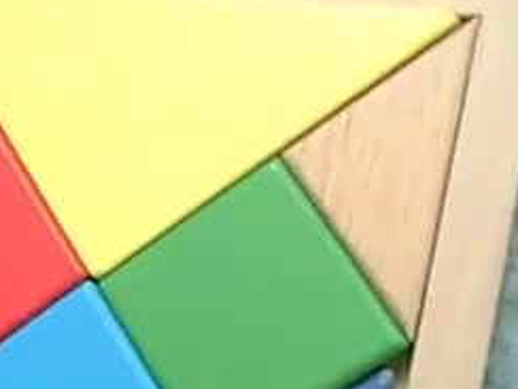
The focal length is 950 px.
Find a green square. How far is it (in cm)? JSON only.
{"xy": [253, 317], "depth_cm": 14.4}
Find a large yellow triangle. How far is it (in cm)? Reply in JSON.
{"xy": [134, 94], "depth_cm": 15.4}
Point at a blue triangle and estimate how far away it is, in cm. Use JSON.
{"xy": [68, 370], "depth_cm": 15.3}
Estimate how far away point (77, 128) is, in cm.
15.7
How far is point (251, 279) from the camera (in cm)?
14.5
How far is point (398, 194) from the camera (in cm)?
14.0
